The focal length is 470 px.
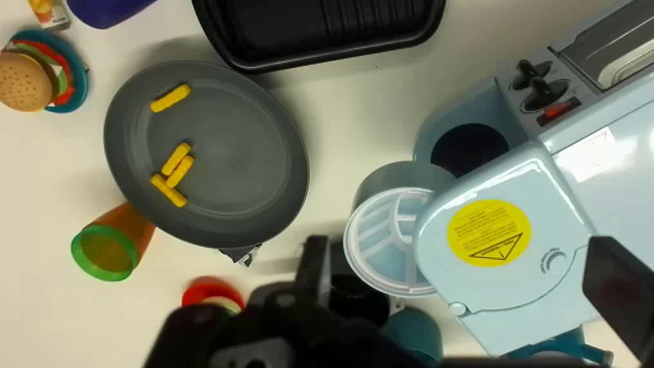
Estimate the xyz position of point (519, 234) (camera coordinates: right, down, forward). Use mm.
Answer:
(153, 40, 365)

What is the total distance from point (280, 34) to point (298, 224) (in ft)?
0.86

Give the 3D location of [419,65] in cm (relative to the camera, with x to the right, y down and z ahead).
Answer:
(10.6, -13.6, 54.0)

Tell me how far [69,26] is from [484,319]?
557mm

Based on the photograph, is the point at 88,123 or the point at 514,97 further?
the point at 88,123

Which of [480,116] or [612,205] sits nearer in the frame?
[612,205]

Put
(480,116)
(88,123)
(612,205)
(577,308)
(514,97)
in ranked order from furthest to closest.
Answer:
1. (88,123)
2. (480,116)
3. (514,97)
4. (577,308)
5. (612,205)

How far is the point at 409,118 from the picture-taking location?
1.880 feet

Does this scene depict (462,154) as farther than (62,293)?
No

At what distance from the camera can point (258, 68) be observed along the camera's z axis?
546 mm

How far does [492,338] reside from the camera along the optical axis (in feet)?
1.39

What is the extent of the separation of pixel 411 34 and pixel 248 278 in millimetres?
443

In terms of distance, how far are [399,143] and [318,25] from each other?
0.17 m

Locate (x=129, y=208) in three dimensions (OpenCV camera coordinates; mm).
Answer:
(-266, 34, 668)

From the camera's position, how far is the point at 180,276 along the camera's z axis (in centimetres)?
76.3

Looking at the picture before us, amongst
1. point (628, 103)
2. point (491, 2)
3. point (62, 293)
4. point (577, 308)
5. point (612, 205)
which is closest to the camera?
point (628, 103)

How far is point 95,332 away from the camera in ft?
2.83

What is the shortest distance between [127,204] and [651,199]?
619 millimetres

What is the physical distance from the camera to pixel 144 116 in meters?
0.61

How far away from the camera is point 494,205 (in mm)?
356

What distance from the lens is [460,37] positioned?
51.7 centimetres

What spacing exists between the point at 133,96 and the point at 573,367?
1.931ft

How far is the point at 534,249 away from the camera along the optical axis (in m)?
0.37
